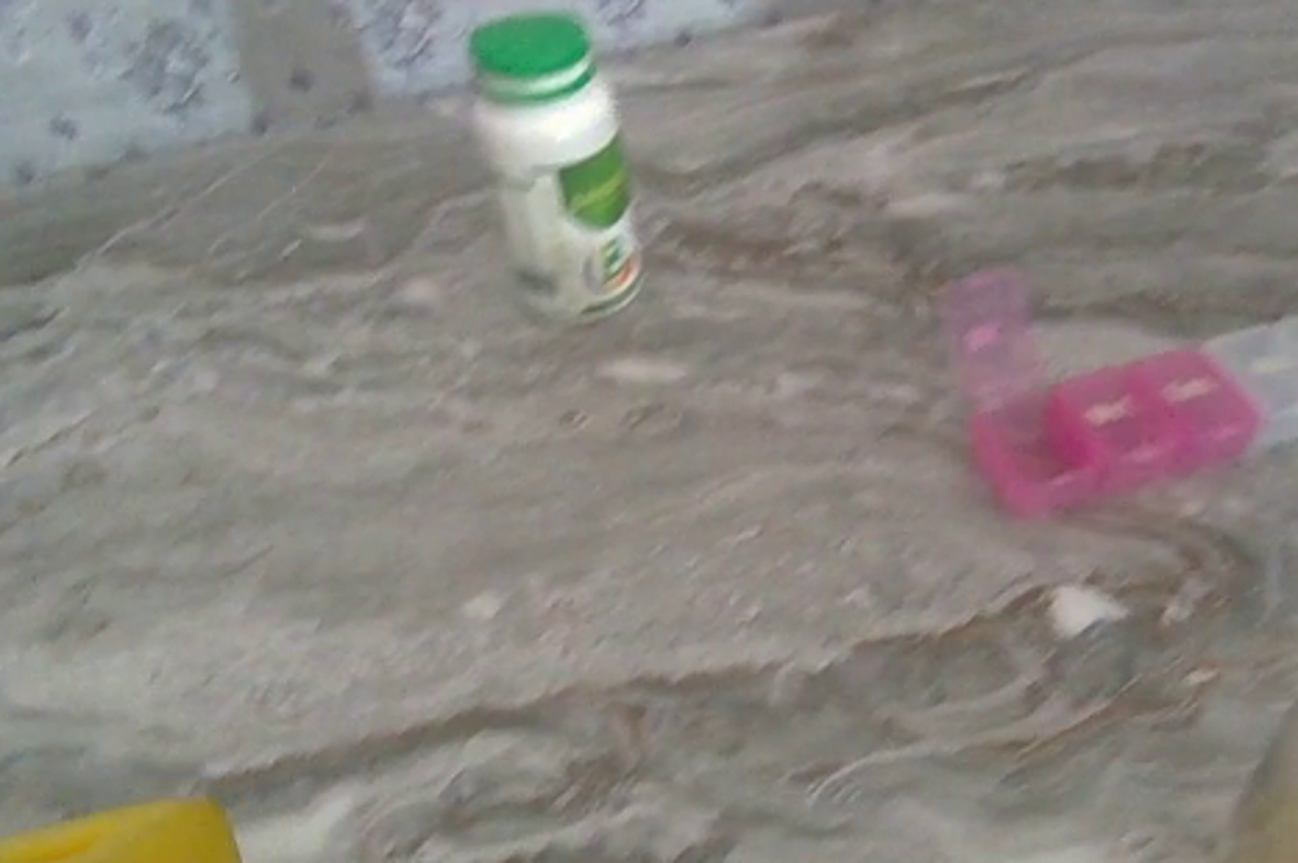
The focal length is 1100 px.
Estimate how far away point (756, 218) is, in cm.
47.4
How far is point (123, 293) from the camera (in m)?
0.462
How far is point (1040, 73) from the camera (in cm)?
55.3
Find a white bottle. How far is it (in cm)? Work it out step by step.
Pixel: (544, 109)
Endpoints: (517, 16), (598, 315)
Size in the image = sqrt((598 - 517)**2 + (315 - 16)**2) = 310 px
Physical size ~ 11.0 cm
Depth = focal length * physical size / size in the image = 1100 * 11.0 / 310 = 39.0 cm
